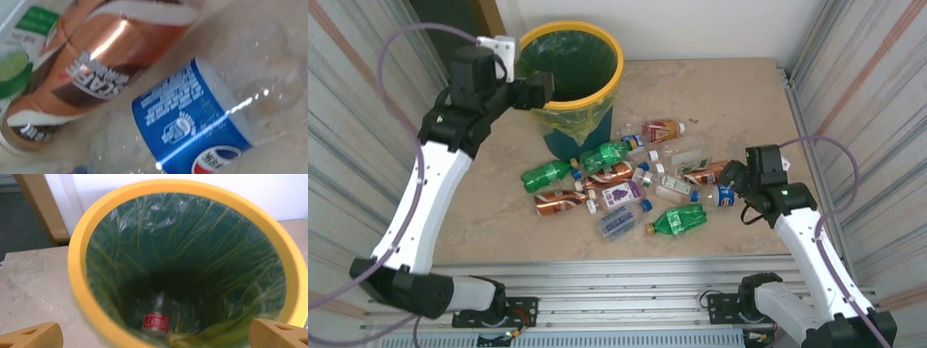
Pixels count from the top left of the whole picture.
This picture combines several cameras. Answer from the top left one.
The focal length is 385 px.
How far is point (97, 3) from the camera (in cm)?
19.7
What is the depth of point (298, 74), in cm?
22.6
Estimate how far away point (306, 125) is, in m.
0.222
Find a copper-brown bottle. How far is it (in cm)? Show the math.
Pixel: (103, 59)
Opposite edges: (57, 28), (126, 87)
Size in the image = sqrt((126 - 57)^2 + (87 - 28)^2) = 91 px
Physical size: about 4.9 cm
Distance from the camera = focal length * physical size / size in the image = 385 * 4.9 / 91 = 20.7 cm
